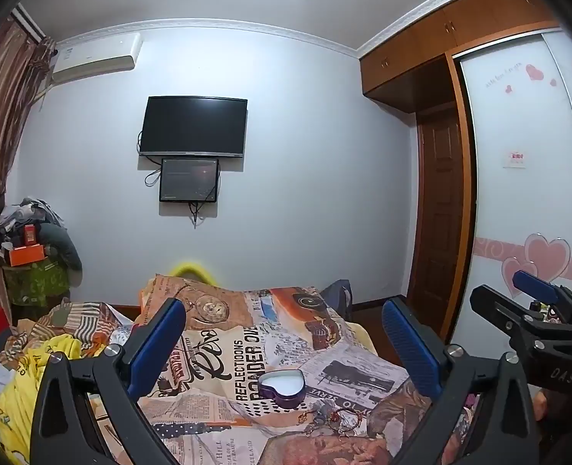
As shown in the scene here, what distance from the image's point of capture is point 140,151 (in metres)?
1.295

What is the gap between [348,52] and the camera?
68.77 inches

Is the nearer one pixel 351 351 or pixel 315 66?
pixel 351 351

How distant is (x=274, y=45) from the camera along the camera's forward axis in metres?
1.549

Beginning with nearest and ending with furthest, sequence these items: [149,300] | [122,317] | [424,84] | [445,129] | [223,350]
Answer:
[223,350] → [149,300] → [122,317] → [424,84] → [445,129]

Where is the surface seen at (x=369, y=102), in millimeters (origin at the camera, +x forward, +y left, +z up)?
(1902, -794, 1234)

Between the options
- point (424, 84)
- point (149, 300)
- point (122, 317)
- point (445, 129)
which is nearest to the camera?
point (149, 300)

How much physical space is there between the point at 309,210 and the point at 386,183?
84.9 cm

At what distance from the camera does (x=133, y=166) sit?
1.350m

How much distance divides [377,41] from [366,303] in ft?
8.252

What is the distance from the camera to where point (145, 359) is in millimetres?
68

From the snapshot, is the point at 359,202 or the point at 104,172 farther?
the point at 359,202

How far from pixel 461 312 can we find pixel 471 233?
1.530 feet

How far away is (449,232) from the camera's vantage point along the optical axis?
1.712 meters

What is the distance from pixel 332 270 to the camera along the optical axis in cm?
195.8

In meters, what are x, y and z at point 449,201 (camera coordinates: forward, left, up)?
(1.724, -1.458, 0.275)

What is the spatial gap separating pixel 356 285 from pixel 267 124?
158.0 centimetres

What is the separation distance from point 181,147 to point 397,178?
1924 mm

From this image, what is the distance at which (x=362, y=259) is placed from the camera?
2053 mm

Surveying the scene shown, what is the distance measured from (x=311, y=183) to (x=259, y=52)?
1212 mm

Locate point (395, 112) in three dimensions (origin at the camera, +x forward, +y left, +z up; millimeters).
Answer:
(2021, -1136, 1238)

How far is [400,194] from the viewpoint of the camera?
2.133m

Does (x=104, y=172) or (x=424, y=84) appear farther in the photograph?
(x=424, y=84)
